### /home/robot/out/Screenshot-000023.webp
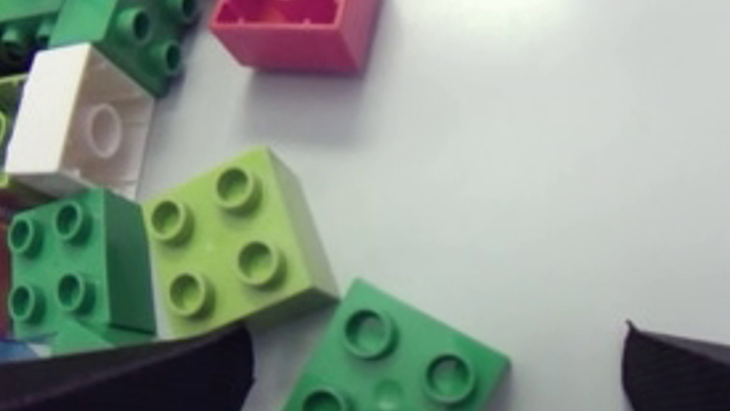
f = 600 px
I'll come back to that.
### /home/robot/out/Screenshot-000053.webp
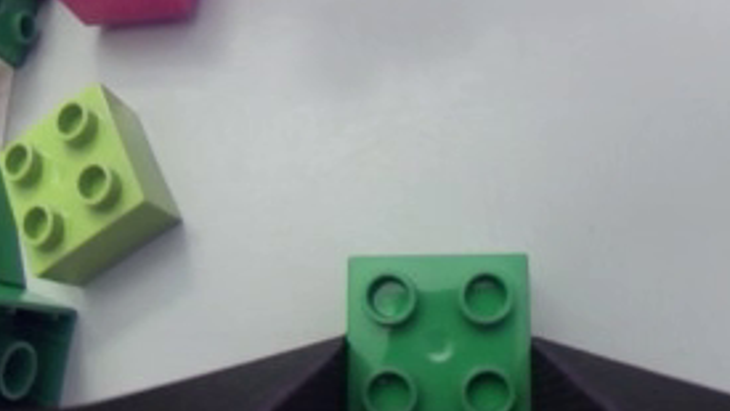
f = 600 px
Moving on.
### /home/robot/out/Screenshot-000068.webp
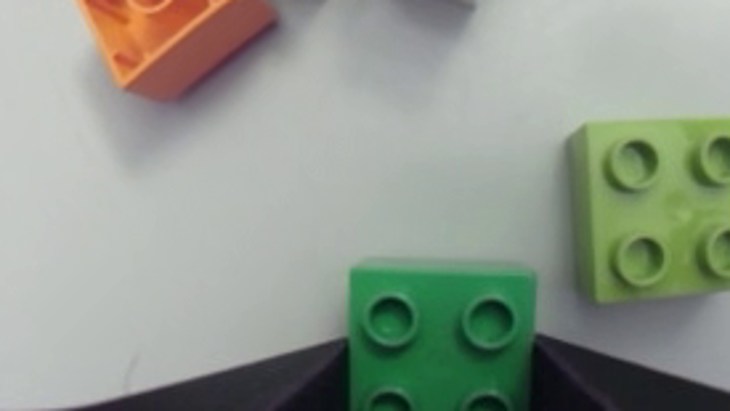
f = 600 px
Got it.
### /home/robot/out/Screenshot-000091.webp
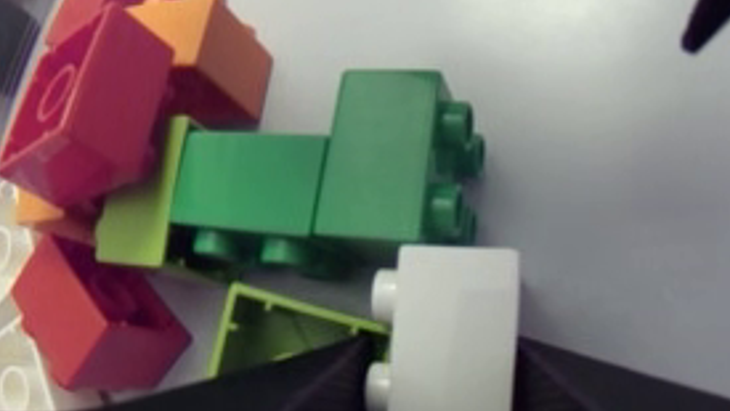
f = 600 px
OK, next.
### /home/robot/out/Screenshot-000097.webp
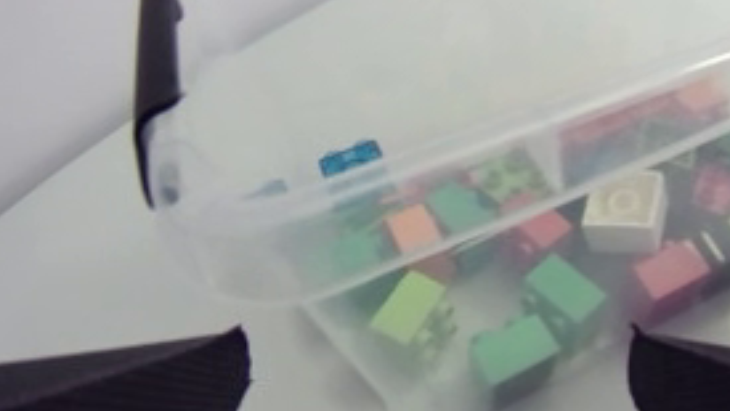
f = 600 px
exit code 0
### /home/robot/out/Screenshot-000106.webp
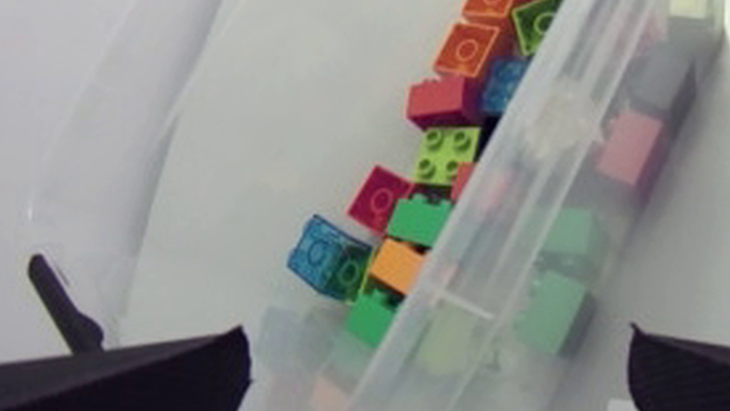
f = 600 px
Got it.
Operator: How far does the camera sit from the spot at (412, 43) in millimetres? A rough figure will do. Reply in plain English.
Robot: Along the camera's viewing axis, the spot at (412, 43) is 293 mm out.
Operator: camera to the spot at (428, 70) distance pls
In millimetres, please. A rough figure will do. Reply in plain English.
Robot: The spot at (428, 70) has a depth from the camera of 302 mm.
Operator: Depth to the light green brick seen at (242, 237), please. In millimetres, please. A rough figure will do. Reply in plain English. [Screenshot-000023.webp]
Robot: The distance between the camera and the light green brick seen at (242, 237) comes out to 117 mm.
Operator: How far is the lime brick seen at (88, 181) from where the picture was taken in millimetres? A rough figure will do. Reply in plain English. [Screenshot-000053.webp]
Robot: The lime brick seen at (88, 181) has a depth from the camera of 116 mm.
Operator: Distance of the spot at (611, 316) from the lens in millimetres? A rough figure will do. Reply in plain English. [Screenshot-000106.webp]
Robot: The spot at (611, 316) lies at roughly 249 mm from the camera.
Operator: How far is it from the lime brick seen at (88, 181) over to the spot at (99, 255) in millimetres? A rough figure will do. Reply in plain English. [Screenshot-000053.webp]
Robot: Going straight from the lime brick seen at (88, 181) to the spot at (99, 255) covers 17 mm.
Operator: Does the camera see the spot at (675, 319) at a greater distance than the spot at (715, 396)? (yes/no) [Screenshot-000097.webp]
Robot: Yes.
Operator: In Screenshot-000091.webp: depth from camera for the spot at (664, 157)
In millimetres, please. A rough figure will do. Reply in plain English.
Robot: The spot at (664, 157) lies at roughly 117 mm from the camera.
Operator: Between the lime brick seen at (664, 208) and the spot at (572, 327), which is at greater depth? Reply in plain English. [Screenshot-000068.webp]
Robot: Of the lime brick seen at (664, 208) and the spot at (572, 327), the more distant from the viewpoint is the spot at (572, 327).
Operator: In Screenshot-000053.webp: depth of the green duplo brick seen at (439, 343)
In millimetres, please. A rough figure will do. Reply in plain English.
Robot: From where the picture was taken, the green duplo brick seen at (439, 343) is about 101 mm away.
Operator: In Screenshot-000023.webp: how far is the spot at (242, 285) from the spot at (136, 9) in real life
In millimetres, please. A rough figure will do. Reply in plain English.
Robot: The spot at (136, 9) and the spot at (242, 285) are 70 mm apart.
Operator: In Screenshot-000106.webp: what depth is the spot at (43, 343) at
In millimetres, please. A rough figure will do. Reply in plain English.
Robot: The distance between the camera and the spot at (43, 343) comes out to 407 mm.
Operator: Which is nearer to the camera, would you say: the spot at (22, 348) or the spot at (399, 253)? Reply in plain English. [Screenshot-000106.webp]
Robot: Comparing how far the spot at (22, 348) and the spot at (399, 253) are from the camera, the nearer is the spot at (399, 253).
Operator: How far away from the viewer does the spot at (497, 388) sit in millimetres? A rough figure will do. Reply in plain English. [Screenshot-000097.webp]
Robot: Seen from the camera, the spot at (497, 388) lies at a depth of 221 mm.
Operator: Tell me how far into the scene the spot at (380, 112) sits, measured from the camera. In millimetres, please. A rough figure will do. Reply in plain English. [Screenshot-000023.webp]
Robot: The z-distance from the camera to the spot at (380, 112) is 137 mm.
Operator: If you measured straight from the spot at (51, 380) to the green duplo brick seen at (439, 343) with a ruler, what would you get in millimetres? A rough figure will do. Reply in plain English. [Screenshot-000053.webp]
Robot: Going straight from the spot at (51, 380) to the green duplo brick seen at (439, 343) covers 91 mm.
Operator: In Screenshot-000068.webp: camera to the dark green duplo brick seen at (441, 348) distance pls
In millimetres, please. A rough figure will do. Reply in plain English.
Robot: The dark green duplo brick seen at (441, 348) lies at roughly 102 mm from the camera.
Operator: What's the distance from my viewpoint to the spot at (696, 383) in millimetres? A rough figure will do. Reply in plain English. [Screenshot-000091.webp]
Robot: Seen from the camera, the spot at (696, 383) lies at a depth of 103 mm.
